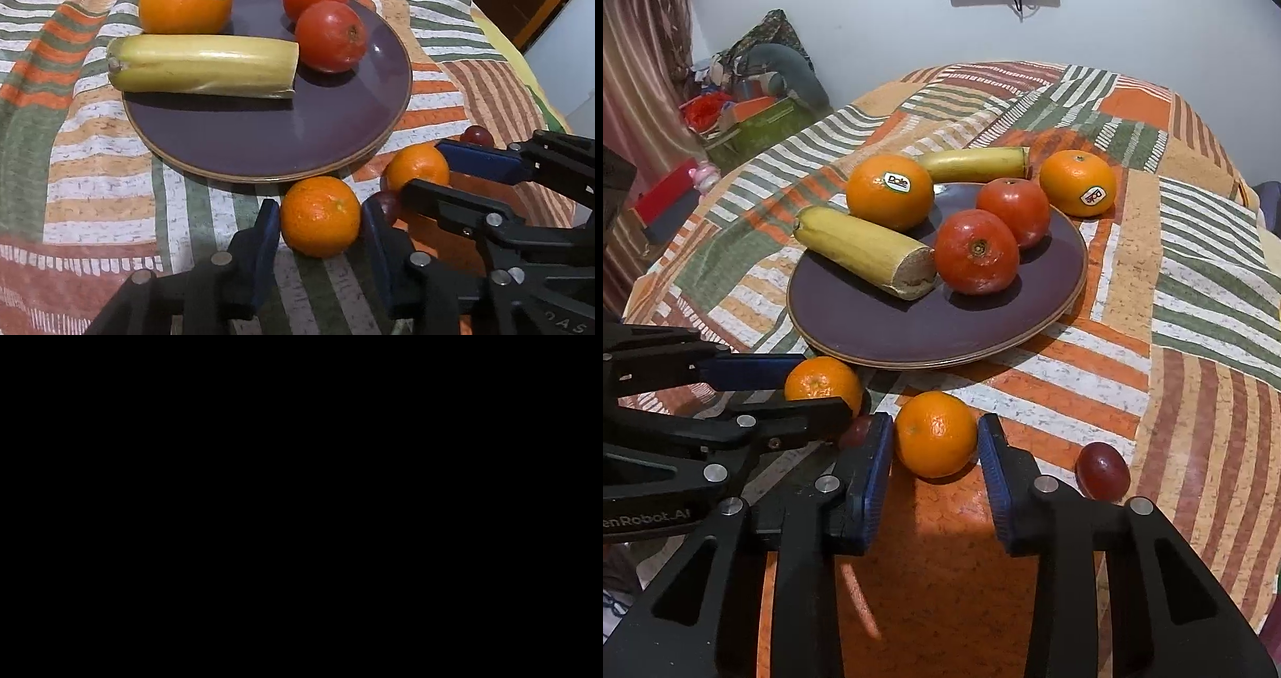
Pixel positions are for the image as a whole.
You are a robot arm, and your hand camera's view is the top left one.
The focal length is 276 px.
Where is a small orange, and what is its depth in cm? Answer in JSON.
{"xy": [320, 216], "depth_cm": 10.8}
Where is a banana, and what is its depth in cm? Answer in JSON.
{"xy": [205, 65], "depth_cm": 12.7}
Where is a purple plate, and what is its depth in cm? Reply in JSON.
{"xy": [277, 134], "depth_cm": 15.0}
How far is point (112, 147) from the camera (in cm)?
12.0
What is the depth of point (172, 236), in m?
0.111
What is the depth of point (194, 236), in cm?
11.3
